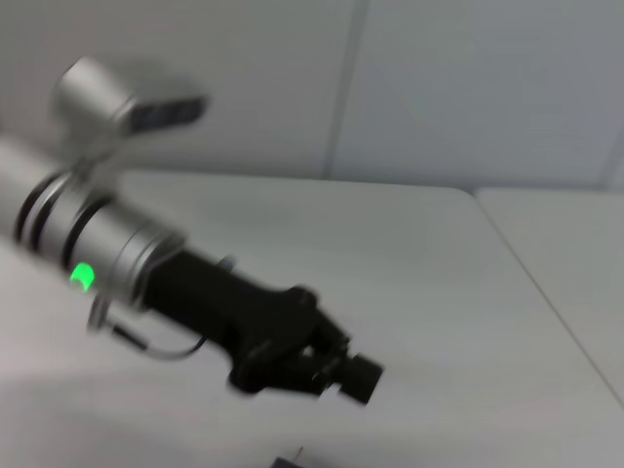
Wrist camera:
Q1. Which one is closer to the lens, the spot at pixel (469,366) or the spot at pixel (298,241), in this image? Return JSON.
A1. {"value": "spot at pixel (469,366)"}

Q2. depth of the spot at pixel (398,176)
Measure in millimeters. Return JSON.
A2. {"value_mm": 785}

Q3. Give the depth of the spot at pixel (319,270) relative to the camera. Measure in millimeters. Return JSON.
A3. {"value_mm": 599}

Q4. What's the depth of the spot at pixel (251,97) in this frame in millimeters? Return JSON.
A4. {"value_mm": 695}

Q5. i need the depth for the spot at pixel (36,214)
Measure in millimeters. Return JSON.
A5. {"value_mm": 325}

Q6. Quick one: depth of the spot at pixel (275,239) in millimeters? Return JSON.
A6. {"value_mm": 631}

